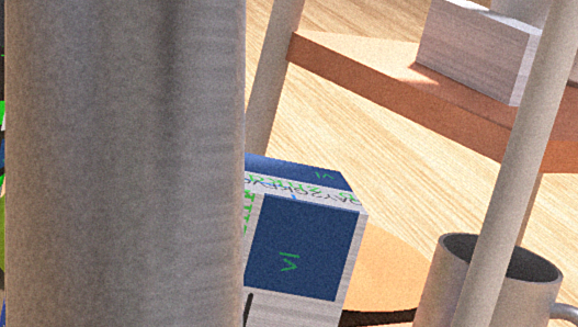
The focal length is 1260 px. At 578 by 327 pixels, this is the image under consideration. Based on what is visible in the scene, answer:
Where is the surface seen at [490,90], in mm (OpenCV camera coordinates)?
(110, -40, 686)

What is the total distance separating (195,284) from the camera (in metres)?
0.21

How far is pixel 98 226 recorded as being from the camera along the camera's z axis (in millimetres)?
206

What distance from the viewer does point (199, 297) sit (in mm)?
212

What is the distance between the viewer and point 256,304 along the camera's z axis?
0.57 m

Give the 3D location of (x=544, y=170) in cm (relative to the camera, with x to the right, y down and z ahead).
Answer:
(12.6, 0.4, 61.8)

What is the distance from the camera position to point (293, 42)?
728 millimetres

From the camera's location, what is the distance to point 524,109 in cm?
59.1

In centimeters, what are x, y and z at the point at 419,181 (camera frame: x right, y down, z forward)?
(14.4, 2.0, 138.6)

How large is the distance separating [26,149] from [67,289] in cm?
2.4

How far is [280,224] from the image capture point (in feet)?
1.83

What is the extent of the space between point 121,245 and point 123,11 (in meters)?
0.04

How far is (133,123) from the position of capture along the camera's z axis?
8.07 inches

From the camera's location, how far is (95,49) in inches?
8.03
